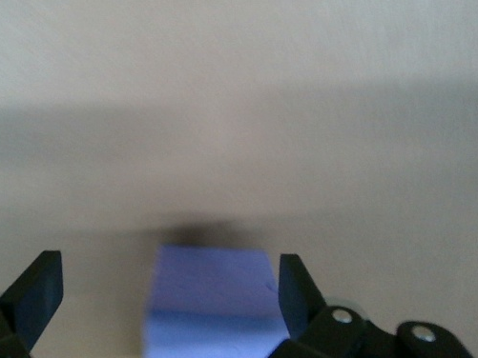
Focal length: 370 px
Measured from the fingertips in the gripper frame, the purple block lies 2 cm right, 1 cm down and 1 cm back.
